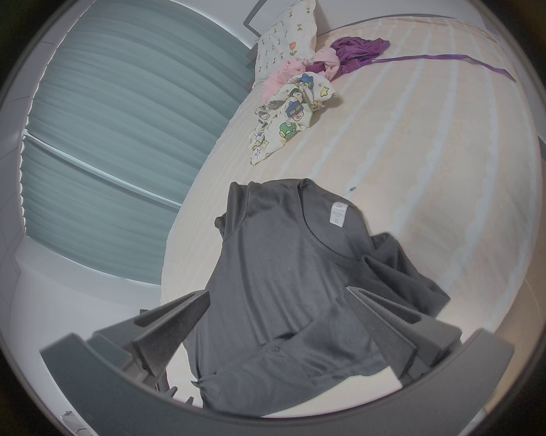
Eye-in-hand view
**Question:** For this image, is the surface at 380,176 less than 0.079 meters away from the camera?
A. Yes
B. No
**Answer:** B

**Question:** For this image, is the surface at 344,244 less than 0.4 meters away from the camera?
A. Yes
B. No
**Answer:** A

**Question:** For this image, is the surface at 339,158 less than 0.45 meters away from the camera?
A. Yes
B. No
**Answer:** A

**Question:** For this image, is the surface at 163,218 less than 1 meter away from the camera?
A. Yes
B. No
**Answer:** B

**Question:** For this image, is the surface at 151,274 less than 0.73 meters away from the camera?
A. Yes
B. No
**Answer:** B

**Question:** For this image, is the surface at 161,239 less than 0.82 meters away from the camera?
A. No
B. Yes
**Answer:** A

